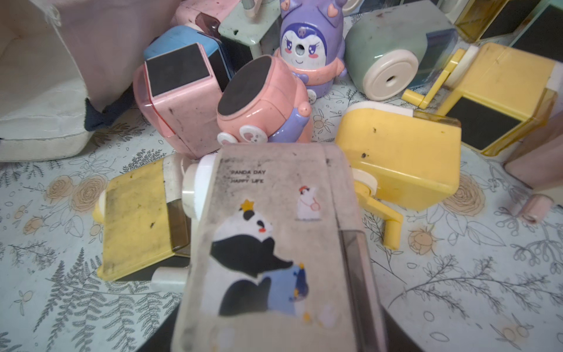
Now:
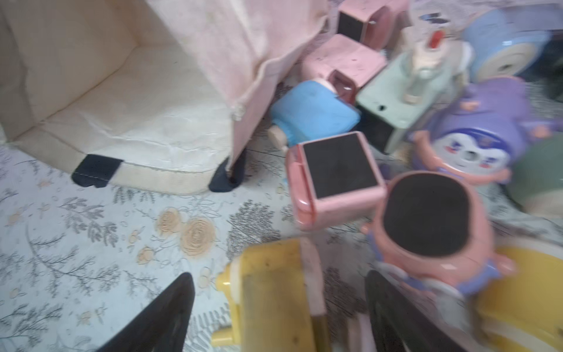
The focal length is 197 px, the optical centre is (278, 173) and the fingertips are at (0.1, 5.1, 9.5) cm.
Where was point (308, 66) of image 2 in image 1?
[179, 16]
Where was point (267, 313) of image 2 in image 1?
[127, 213]
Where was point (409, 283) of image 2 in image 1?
[236, 144]
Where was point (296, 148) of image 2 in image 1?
[142, 66]
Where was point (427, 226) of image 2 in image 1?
[243, 92]
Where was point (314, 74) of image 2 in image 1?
[185, 20]
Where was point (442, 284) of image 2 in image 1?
[246, 126]
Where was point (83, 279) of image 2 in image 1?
out of view
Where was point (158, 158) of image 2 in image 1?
[45, 129]
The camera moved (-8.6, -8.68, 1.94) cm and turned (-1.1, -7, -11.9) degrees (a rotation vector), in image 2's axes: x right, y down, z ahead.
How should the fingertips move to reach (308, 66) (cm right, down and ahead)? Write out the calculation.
Same point in image 1: (179, 16)
Lens distortion: small
Corrected for the turn = (179, 16) rotated by (1.1, 7, 11.9) degrees = (239, 2)
Disparity in x = 239 − 308 = -69 px
Pixels from centre = 239 − 278 = -39 px
Depth = (focal length × move right − pixels from centre × move ahead) / disparity = (197 × (-8.6) − (-39) × 1.94) / (-69) = (-1694.2 − (-75.66)) / (-69) = -1618.54 / (-69) = 23.5 cm
Right of the camera ≈ 3.6 cm
Down from the camera ≈ -11.9 cm
From the fingertips = (right, down, depth) − fingertips = (3.6, -11.9, 23.5) − (0.1, 5.1, 9.5) = (3.5, -17.0, 14.0) cm
Would the fingertips close on that exact spot? no
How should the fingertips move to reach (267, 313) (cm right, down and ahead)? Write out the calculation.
Same point in image 1: (127, 213)
Lens distortion: small
Corrected for the turn = (127, 213) rotated by (1.1, 7, 11.9) degrees = (158, 179)
Disparity in y = 179 − 313 = -134 px
Pixels from centre = 179 − 173 = 6 px
Depth = (focal length × move down − pixels from centre × move ahead) / disparity = (197 × (-8.68) − 6 × 1.94) / (-134) = (-1709.96 − 11.64) / (-134) = -1721.6 / (-134) = 12.8 cm
Right of the camera ≈ -0.7 cm
Down from the camera ≈ 8.5 cm
From the fingertips = (right, down, depth) − fingertips = (-0.7, 8.5, 12.8) − (0.1, 5.1, 9.5) = (-0.8, 3.4, 3.3) cm
Would the fingertips close on that exact spot? no
